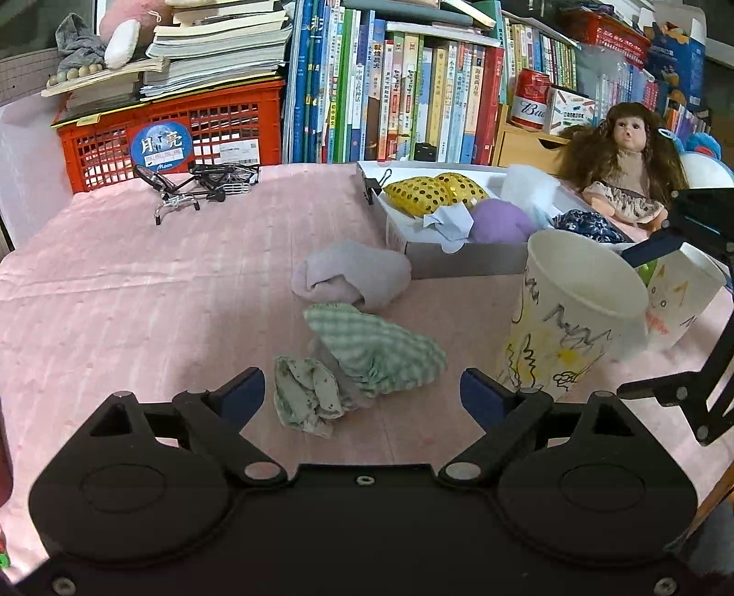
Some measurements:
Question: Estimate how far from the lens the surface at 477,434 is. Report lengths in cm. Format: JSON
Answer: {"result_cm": 17}

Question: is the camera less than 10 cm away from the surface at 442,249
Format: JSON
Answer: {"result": false}

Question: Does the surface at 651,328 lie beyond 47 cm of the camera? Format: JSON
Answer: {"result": false}

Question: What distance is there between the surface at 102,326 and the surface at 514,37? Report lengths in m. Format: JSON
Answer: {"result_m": 0.74}

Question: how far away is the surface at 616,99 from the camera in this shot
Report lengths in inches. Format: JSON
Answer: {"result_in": 20}

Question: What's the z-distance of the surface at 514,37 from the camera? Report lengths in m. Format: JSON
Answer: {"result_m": 0.47}

